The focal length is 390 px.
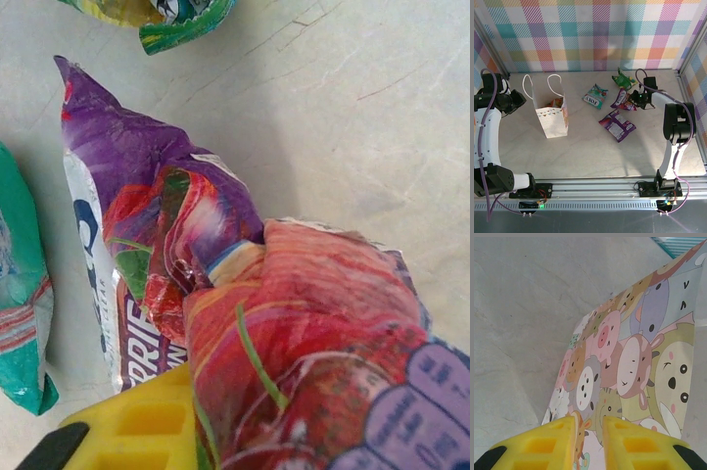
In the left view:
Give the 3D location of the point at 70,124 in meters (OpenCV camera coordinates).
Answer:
(-0.042, -0.028, 0.098)

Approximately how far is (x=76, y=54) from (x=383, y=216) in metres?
0.159

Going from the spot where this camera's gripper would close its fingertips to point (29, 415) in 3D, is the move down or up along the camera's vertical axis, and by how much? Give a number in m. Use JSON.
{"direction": "down", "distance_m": 0.086}

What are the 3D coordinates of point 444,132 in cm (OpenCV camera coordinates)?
(5.4, -2.6, 9.8)

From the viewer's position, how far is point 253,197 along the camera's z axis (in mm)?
134

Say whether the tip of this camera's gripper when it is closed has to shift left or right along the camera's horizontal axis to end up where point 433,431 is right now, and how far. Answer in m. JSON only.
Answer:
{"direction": "right", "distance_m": 0.022}

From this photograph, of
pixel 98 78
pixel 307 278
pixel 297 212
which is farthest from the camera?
pixel 98 78

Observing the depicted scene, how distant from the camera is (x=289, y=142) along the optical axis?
0.405 ft

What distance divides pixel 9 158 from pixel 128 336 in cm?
14.6

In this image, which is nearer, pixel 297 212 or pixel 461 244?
pixel 461 244

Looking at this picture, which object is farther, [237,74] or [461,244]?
[237,74]

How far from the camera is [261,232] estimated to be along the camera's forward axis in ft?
0.273

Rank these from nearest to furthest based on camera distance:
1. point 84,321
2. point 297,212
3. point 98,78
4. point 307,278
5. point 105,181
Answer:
point 307,278, point 105,181, point 297,212, point 98,78, point 84,321

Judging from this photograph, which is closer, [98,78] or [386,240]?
[386,240]

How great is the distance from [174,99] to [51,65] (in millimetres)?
89

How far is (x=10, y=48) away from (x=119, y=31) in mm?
95

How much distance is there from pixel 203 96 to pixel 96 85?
4.5cm

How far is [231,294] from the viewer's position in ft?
0.222

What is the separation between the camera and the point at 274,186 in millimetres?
129

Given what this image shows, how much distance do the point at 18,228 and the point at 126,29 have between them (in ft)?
0.346

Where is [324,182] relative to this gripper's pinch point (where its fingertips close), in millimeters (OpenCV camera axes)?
(26, -51, 26)

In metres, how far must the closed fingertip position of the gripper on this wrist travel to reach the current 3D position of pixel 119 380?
0.048

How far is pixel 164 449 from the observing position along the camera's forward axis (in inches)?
2.25

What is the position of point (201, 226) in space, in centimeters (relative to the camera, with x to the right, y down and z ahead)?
(-0.7, -0.2, 8.1)

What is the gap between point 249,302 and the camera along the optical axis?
0.064m

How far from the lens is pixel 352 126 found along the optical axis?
0.365ft

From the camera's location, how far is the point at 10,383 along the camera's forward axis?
0.664 feet
